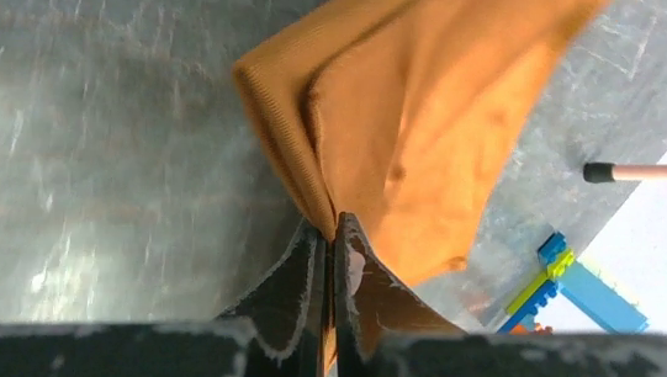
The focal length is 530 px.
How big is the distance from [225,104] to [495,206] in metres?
0.28

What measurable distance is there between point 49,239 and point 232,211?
6.7cm

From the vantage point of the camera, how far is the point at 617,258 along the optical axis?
74.7 cm

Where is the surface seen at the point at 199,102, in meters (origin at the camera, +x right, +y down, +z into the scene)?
(-0.043, -0.028, 0.170)

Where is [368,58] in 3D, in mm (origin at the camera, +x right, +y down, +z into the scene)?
(12, -46, 185)

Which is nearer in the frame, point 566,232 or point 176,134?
point 176,134

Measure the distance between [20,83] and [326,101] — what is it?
0.09 m

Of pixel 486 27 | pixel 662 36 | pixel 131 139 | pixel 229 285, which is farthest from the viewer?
pixel 662 36

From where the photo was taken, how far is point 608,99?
1.377 feet

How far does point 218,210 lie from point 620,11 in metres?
0.29

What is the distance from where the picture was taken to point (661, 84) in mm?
490

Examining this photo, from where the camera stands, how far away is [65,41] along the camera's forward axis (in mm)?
132

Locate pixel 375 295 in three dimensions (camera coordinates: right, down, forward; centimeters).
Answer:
(0.7, 1.8, 9.0)

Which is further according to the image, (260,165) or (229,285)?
(229,285)

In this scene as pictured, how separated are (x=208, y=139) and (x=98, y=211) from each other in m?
0.04

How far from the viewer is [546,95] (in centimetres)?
33.7

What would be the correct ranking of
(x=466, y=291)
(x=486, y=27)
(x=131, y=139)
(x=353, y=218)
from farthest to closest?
(x=466, y=291) > (x=486, y=27) > (x=131, y=139) > (x=353, y=218)

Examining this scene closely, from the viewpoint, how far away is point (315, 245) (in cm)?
11.7

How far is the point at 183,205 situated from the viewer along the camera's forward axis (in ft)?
0.64

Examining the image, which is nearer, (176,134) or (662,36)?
(176,134)

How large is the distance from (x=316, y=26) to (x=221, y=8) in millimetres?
31

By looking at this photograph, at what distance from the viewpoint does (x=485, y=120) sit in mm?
271

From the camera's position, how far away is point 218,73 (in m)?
0.17
